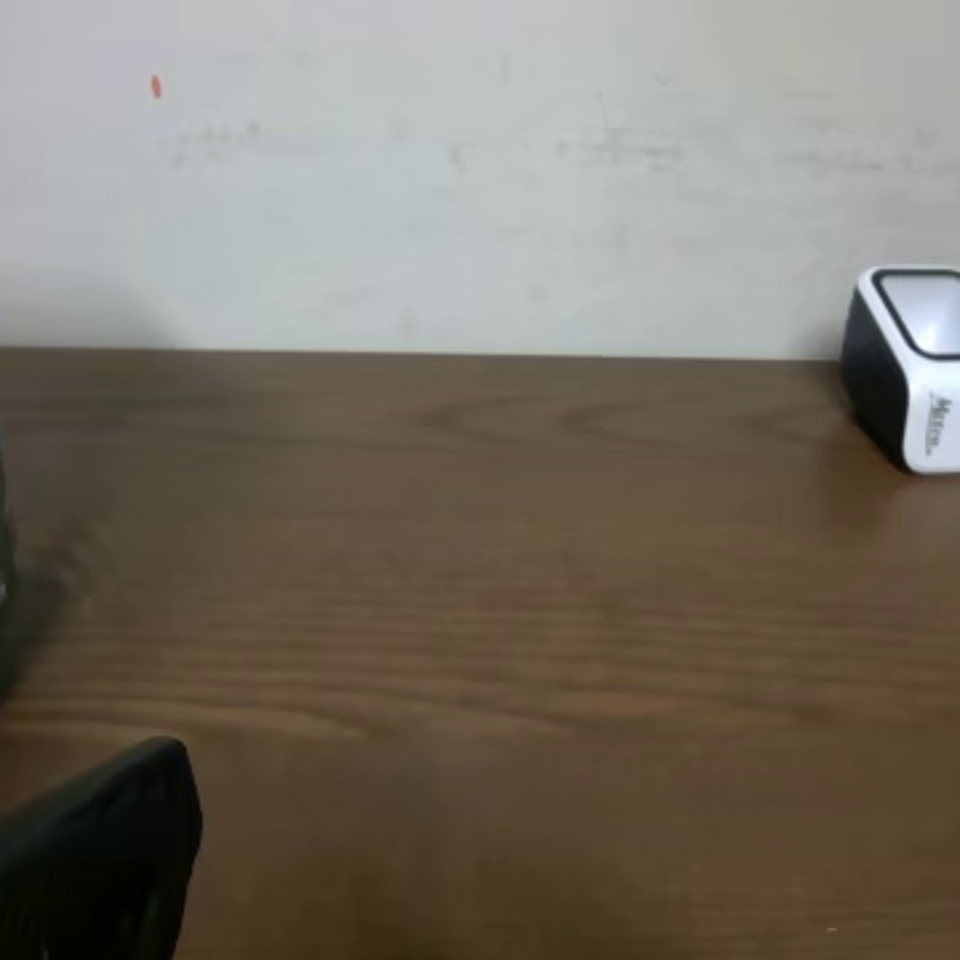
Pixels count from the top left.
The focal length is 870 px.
Project the fingertip-to-white barcode scanner seen at x=937, y=364 vector onto the approach axis: how long is it? Measure in cm. Round it.
39 cm.

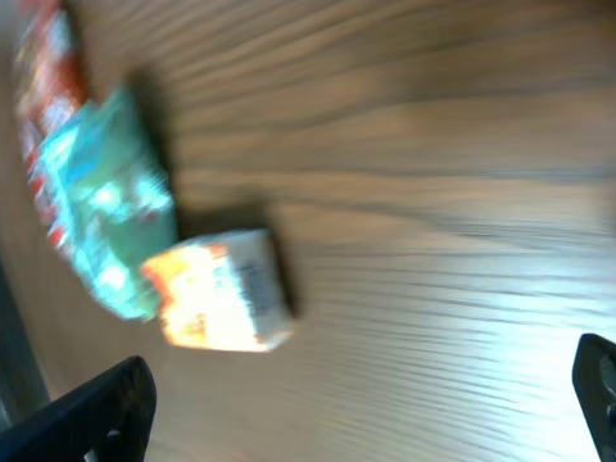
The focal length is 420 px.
Project the fingertip-to-pale green packet seen at x=96, y=159 vector onto the approach axis: how long is it? Measure in cm. Round it.
11 cm.

